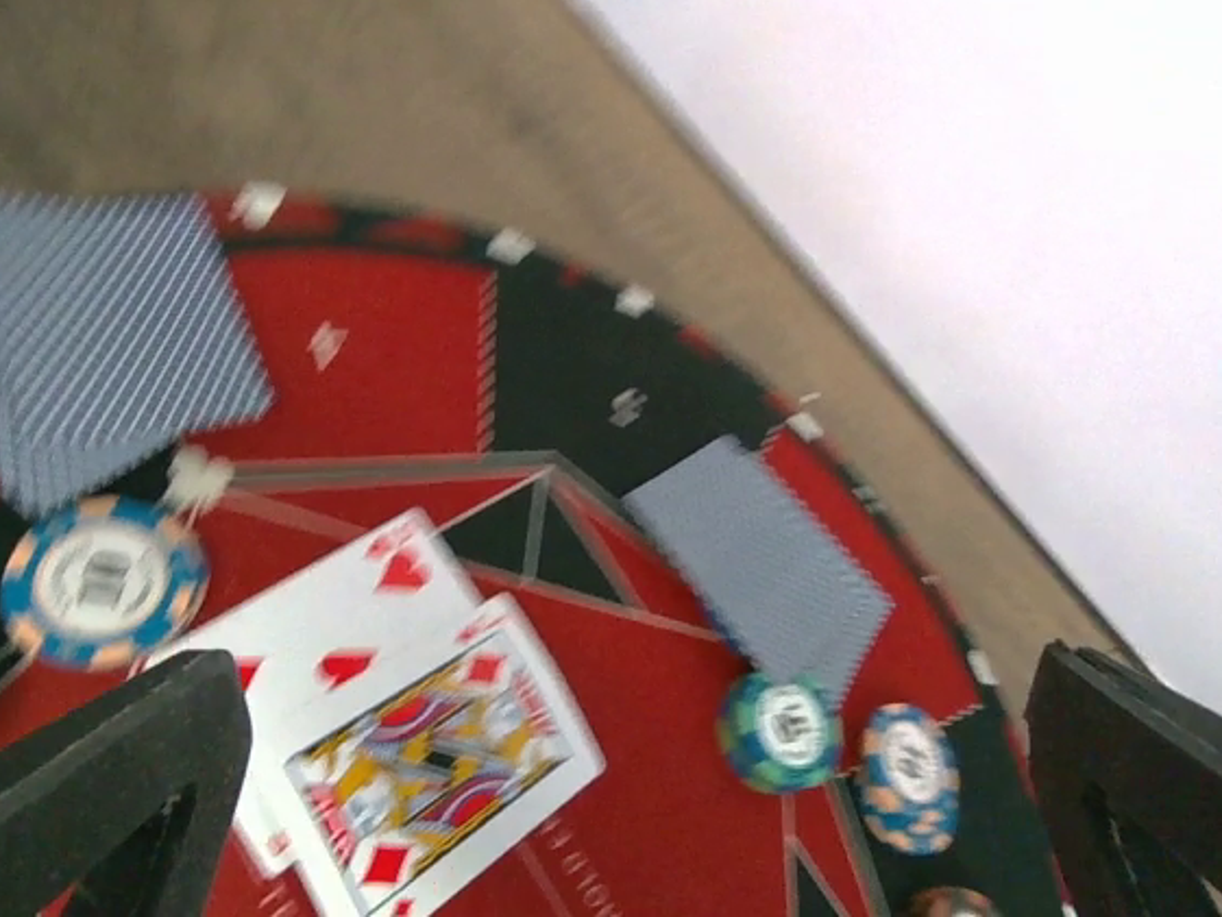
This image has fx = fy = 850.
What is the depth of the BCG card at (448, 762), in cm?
22.7
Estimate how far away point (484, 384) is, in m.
0.304
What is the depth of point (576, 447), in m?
0.311
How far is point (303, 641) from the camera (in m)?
0.231
